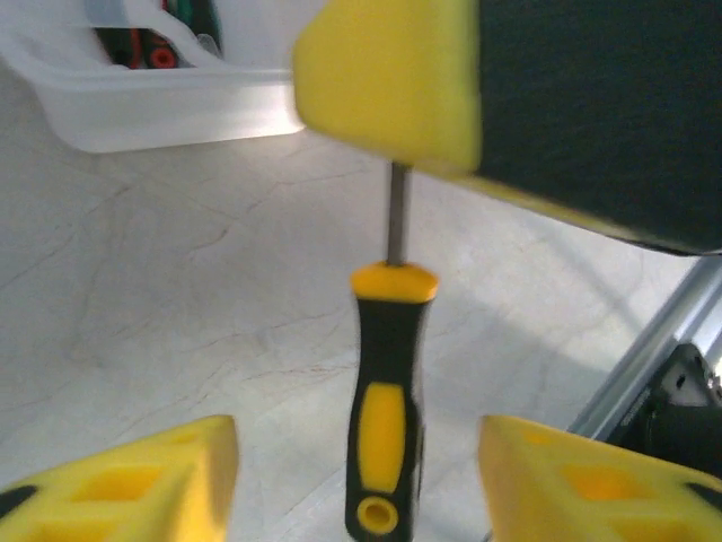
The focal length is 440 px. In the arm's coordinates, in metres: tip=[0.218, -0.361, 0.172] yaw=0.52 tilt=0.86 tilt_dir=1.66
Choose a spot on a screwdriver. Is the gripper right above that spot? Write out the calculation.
Screwdriver: at (395, 290)
Where the gripper would land: (358, 440)
Offset right in the picture: about -0.003 m
Offset up in the picture: about 0.027 m
Picture right, in the arm's axes = (cos(yaw), sin(yaw)) = (cos(0.52), sin(0.52)) = (0.868, 0.497)
Picture up, in the arm's axes = (-sin(yaw), cos(yaw)) = (-0.497, 0.868)
Move = offset right * picture right + offset up * picture up = -0.003 * (0.868, 0.497) + 0.027 * (-0.497, 0.868) = (-0.016, 0.022) m
New position = tip + move = (0.218, -0.361) + (-0.016, 0.022) = (0.202, -0.339) m
Length of the move = sqrt((-0.016)^2 + 0.022^2) = 0.027 m
Lined up (within 0.02 m)? 0.027 >= 0.02, so no
